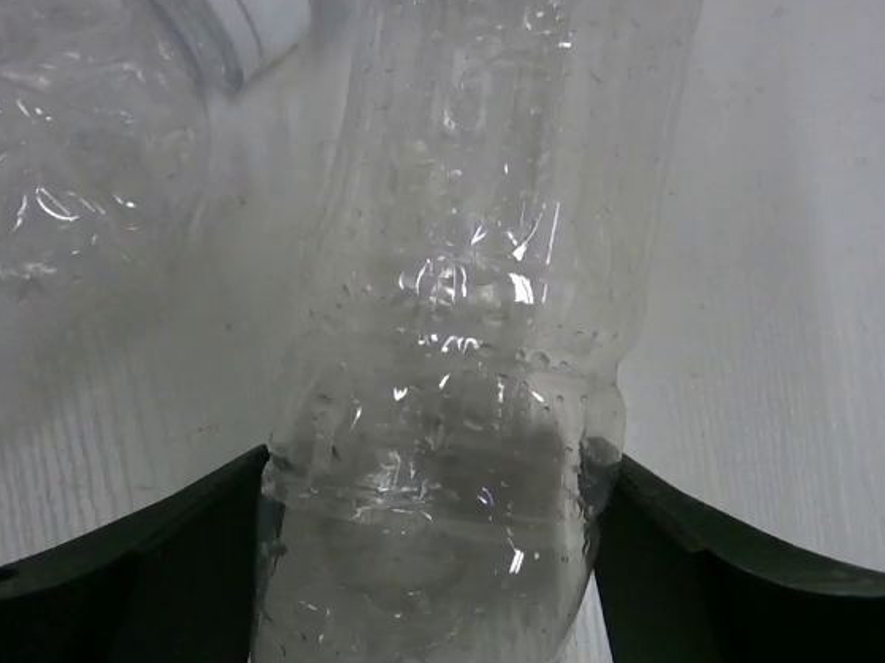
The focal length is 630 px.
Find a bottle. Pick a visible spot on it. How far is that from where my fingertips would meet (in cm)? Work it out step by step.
Where the fingertips would meet: at (431, 458), depth ~ 14.9 cm
Bottle: at (448, 403), depth ~ 15.8 cm
Ahead = object depth - fingertip depth = 15.8 - 14.9 = 0.9 cm
Right of the fingertips ~ 0.4 cm
Down from the fingertips ~ -1.3 cm
Straight-line distance = sqrt(ahead**2 + right**2 + down**2) = sqrt(0.9**2 + 0.4**2 + (-1.3)**2) = 1.6 cm
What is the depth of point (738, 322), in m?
0.169
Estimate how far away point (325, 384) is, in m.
0.158
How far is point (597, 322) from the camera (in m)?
0.175
